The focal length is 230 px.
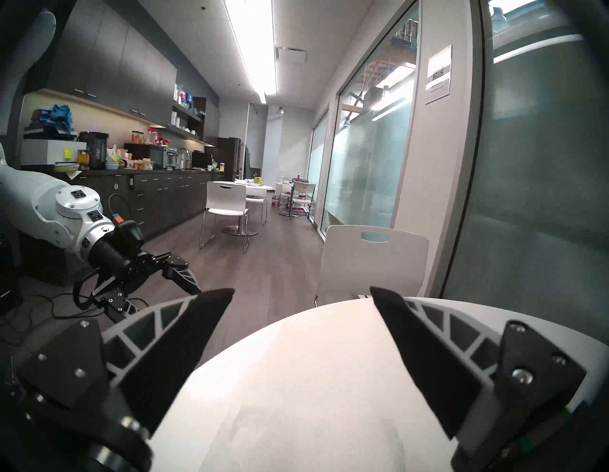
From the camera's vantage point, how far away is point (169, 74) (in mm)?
3022

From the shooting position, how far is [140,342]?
0.226ft

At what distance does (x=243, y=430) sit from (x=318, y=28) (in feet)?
13.339

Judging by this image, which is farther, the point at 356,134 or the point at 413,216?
the point at 356,134

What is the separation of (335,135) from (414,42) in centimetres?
267.6

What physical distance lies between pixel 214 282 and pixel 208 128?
4442 mm

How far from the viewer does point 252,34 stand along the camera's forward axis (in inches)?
118.76

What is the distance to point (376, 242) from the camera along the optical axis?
0.979 meters

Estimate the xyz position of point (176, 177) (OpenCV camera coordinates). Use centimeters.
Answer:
(-185.1, -79.8, 329.8)

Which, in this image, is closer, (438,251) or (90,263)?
(90,263)

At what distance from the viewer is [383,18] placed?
1.864m

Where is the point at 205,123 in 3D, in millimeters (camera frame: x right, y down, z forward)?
(-2139, -2380, 4913)

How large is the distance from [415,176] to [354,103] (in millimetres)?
2193

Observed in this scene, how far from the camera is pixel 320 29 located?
288.8 cm

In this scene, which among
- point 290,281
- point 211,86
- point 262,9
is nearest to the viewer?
point 290,281

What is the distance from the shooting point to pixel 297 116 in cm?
592.9

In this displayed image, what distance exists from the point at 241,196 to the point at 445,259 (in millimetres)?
2229

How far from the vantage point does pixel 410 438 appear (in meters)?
0.185

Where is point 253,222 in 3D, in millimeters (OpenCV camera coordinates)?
(-942, -162, 4508)

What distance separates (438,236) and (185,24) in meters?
4.269

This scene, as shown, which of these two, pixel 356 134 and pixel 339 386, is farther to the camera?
pixel 356 134

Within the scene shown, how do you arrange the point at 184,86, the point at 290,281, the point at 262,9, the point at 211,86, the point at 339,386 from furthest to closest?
1. the point at 211,86
2. the point at 184,86
3. the point at 262,9
4. the point at 290,281
5. the point at 339,386

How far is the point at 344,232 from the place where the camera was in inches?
37.39
